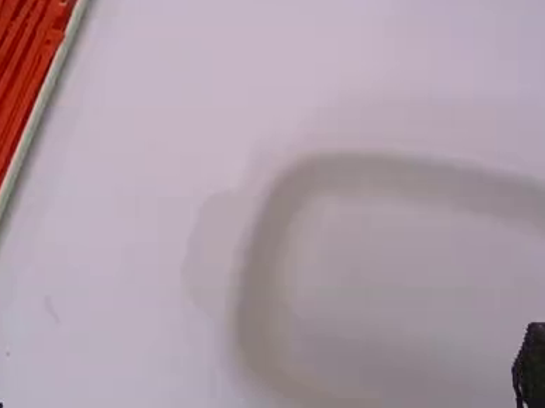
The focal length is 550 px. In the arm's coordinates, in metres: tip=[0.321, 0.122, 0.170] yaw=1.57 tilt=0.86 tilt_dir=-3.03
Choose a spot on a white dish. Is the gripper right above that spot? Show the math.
White dish: pixel (435, 172)
Going straight down, the gripper lands at: (311, 377)
Error right in the image ≈ 0.071 m
Error up in the image ≈ 0.100 m
Image right, in the arm's axes = (cos(yaw), sin(yaw)) = (cos(1.57), sin(1.57)) = (0.001, 1.000)
Image up, in the arm's axes = (-sin(yaw), cos(yaw)) = (-1.000, 0.001)
Move = error right * image right + error up * image up = 0.071 * (0.001, 1.000) + 0.100 * (-1.000, 0.001) = (-0.100, 0.071) m
Target = tip + move = (0.321, 0.122) + (-0.100, 0.071) = (0.221, 0.193) m
Length of the move = sqrt((-0.100)^2 + 0.071^2) = 0.123 m
Lined up (within 0.02 m)? 0.123 >= 0.02, so no
